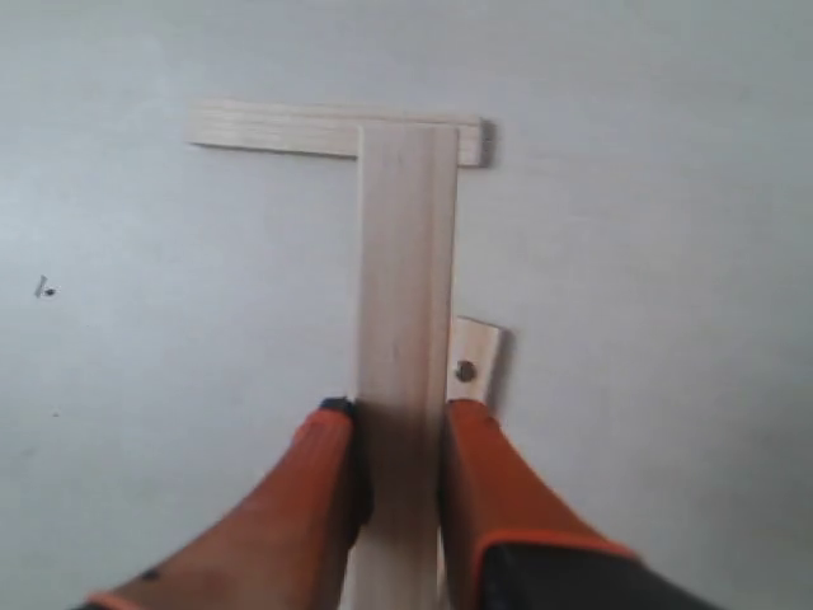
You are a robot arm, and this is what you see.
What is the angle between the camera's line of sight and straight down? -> 9 deg.
